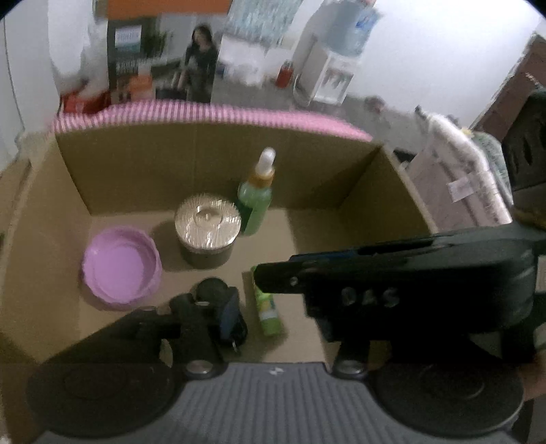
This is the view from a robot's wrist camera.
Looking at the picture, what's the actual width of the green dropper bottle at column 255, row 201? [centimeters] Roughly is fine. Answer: 3 centimeters
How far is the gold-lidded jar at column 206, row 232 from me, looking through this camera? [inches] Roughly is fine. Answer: 8 inches
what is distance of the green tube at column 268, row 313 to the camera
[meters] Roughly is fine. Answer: 0.21 meters
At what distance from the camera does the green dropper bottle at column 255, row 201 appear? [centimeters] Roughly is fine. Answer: 23 centimeters
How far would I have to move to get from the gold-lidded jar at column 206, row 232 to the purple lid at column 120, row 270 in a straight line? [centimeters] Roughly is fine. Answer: 9 centimeters
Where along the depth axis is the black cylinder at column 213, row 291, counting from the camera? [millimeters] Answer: 209 millimeters
